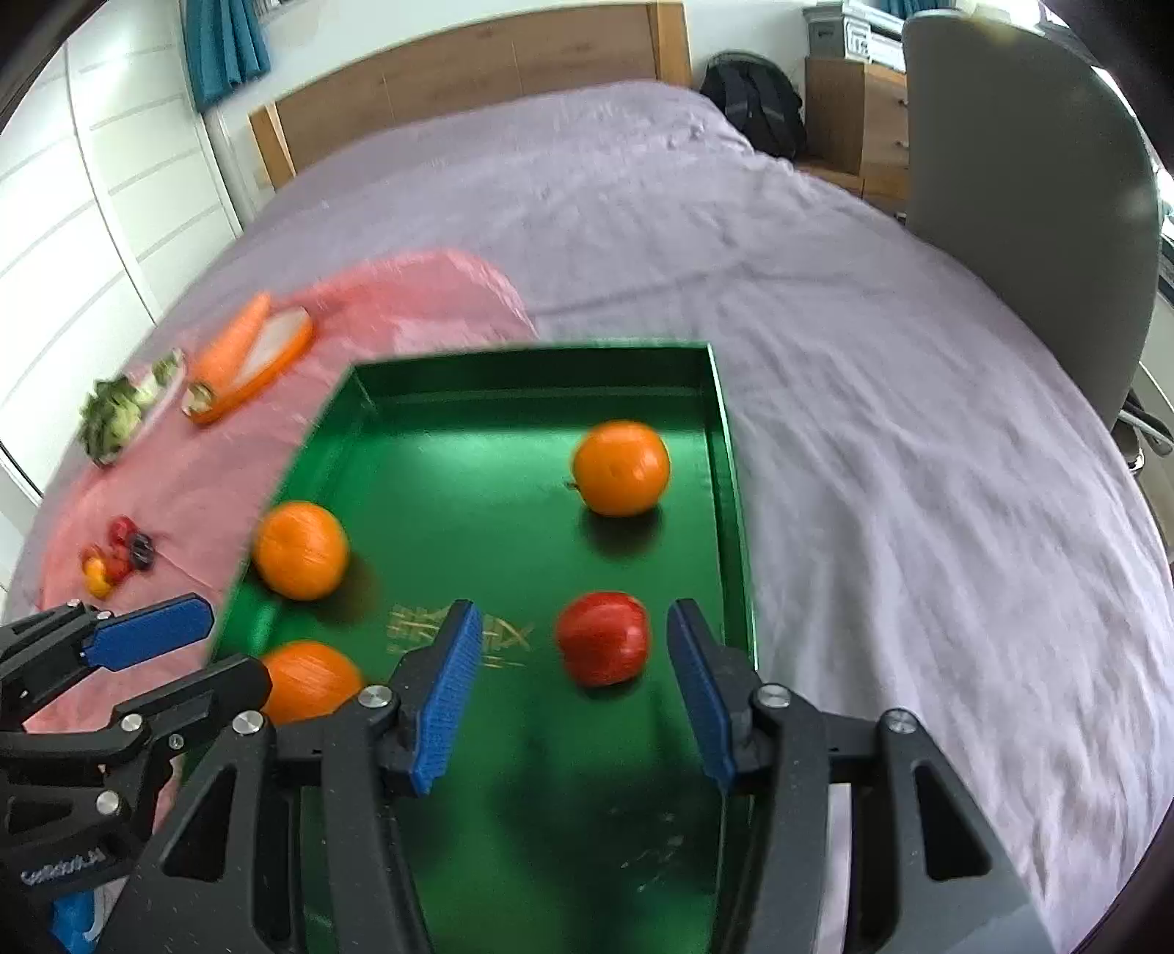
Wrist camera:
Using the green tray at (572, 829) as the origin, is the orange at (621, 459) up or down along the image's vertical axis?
up
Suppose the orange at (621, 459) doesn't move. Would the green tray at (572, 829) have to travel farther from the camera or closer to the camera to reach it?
farther
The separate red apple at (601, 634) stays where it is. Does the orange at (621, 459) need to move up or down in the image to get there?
down
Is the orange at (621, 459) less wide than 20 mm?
no
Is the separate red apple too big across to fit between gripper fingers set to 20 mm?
yes
